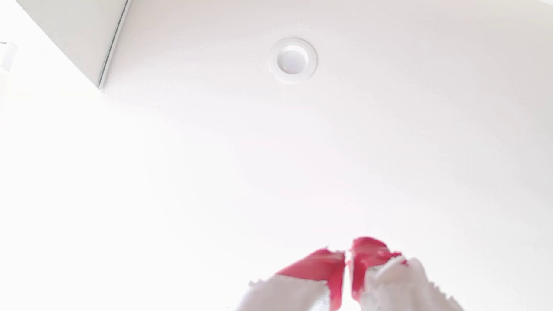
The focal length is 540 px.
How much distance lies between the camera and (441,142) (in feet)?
3.127

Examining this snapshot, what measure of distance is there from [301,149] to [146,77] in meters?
0.327

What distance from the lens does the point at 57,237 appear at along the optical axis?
36.62 inches

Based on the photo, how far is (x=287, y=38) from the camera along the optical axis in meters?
1.001

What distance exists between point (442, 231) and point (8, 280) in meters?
0.849

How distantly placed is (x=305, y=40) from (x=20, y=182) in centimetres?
63.6

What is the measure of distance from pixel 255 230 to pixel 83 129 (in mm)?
385

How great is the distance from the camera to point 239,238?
925 mm

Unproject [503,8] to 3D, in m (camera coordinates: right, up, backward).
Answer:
(0.481, 0.315, -1.015)

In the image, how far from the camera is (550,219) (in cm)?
92.0

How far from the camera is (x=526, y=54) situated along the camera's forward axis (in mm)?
992

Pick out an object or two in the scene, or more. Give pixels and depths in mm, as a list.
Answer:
- white ceiling (407, 104): 969 mm

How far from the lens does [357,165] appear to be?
94.7 cm

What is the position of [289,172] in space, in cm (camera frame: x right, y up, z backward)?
(2.3, -3.0, -94.8)

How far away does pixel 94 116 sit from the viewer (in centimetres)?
97.8
